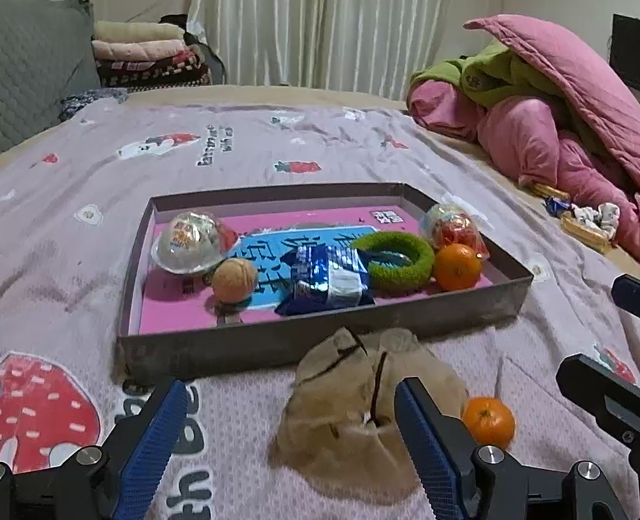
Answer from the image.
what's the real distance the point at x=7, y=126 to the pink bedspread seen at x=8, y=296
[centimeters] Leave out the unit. 86.4
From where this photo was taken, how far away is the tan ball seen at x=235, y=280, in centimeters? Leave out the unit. 23.5
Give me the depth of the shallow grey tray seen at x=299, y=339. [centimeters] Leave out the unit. 20.2
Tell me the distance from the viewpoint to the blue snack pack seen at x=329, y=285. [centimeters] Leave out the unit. 23.0
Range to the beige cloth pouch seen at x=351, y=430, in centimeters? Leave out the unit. 14.7
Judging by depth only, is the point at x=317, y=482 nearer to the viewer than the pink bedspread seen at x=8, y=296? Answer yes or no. yes
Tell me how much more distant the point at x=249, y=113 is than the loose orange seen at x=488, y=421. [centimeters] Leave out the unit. 68.6
